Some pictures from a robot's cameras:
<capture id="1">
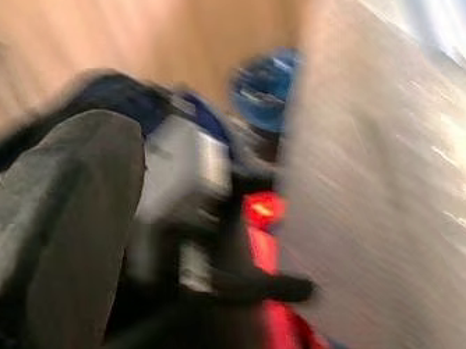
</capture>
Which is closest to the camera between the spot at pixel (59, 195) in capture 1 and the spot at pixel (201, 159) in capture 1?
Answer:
the spot at pixel (59, 195) in capture 1
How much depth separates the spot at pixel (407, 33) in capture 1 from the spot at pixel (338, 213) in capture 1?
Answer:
13.5 cm
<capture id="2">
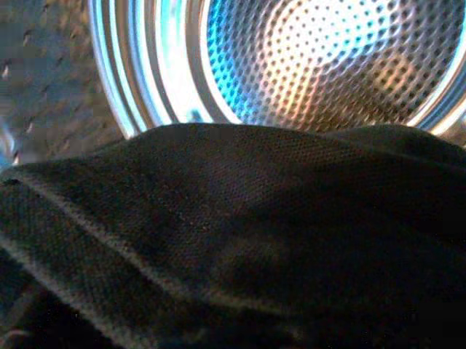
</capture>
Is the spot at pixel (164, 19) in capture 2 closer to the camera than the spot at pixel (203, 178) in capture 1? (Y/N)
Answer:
N
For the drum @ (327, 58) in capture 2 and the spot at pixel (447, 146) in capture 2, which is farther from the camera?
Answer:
the drum @ (327, 58) in capture 2
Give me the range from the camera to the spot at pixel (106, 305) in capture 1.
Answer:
7.7 cm
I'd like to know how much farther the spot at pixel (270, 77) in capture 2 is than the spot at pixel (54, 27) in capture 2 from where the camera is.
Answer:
8.6 cm
